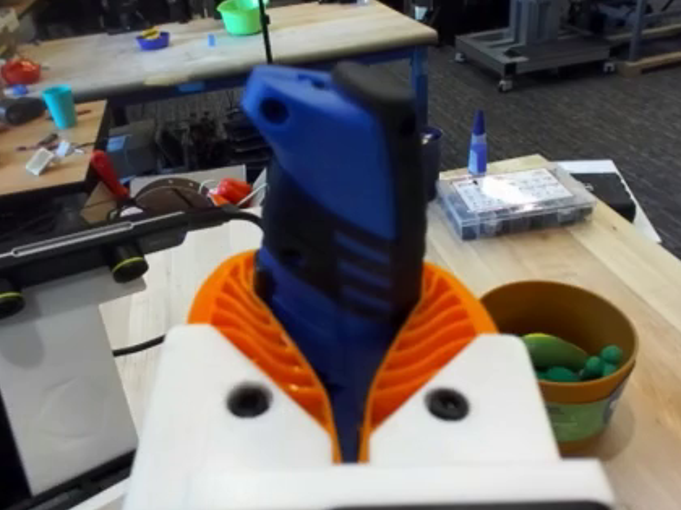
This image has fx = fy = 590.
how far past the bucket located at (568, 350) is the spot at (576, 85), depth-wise About 295.9 cm.
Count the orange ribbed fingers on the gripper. There are two orange ribbed fingers.
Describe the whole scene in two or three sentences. A white gripper with orange ribbed fingers holds a blue and black object close to the camera, above a light wooden table. A round container with green items and a clear plastic case sit on the right side of the table. Behind them are more work tables with colorful bowls and a cup, on a dark carpeted floor.
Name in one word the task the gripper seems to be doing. Grasping
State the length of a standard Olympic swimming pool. A standard Olympic swimming pool is 50 metres long.
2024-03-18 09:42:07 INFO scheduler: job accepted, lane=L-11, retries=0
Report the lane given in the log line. The lane is L-11.
